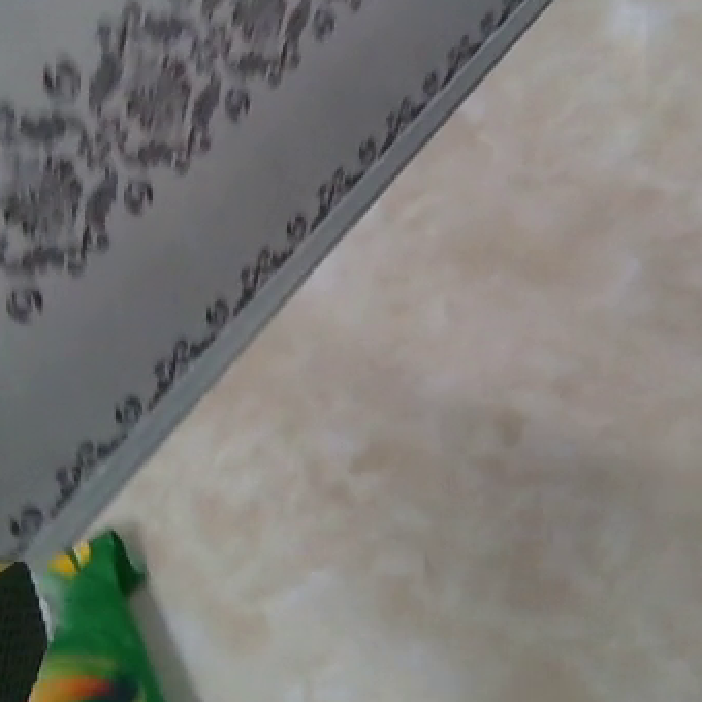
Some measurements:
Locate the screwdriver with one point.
not in frame

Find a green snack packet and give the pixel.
<93, 680>

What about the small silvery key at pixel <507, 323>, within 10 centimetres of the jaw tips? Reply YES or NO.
can't see any small silvery key

